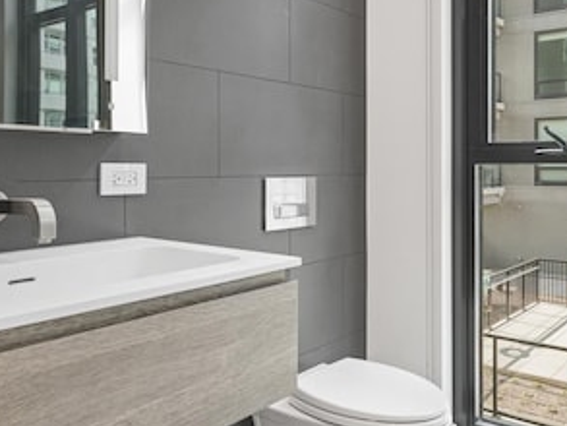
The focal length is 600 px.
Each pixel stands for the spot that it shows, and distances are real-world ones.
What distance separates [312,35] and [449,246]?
2.97ft

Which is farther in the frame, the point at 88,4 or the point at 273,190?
the point at 273,190

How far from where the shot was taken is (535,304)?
208 centimetres

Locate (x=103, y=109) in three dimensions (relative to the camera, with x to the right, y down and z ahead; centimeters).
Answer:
(-42, -25, 144)

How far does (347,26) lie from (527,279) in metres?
1.14

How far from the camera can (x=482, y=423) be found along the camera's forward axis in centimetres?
219

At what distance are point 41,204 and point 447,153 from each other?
1.43 metres

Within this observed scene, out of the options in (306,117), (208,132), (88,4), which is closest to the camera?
(88,4)

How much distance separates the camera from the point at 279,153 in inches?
74.9

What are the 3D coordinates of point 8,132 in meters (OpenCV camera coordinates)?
(-0.57, -0.18, 1.33)

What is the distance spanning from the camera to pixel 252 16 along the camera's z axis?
178 centimetres

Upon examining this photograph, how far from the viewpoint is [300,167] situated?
1982 millimetres

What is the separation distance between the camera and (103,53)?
144 centimetres

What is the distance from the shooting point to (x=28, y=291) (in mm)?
1230

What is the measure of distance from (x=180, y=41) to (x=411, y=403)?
115cm

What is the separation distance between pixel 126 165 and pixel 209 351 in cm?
60

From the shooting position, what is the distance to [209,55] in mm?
1672

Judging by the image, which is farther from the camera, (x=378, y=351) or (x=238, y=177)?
(x=378, y=351)

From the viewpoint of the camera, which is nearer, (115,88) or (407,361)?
(115,88)

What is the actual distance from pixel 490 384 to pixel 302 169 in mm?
1093

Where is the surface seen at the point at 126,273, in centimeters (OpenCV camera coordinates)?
(-35, 13, 141)

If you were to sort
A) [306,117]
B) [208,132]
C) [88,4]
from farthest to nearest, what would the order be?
[306,117] > [208,132] > [88,4]

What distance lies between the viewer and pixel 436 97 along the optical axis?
2052 millimetres
